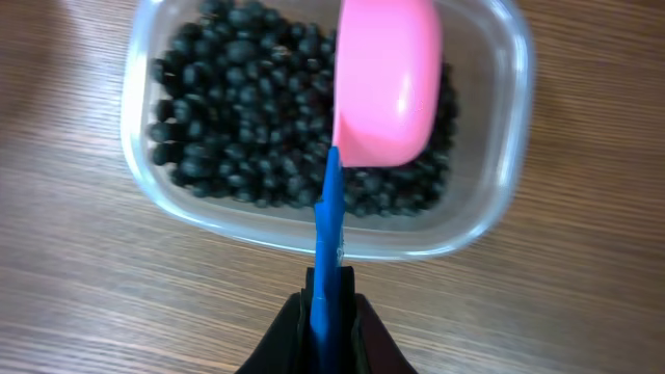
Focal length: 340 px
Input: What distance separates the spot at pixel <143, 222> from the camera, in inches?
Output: 8.4
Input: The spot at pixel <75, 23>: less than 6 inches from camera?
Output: no
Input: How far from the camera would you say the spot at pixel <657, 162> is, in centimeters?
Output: 19.9
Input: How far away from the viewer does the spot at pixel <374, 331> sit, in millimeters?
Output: 70
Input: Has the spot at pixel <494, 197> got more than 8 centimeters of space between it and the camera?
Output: yes
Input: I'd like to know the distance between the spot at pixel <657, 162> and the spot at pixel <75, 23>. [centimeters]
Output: 36.6
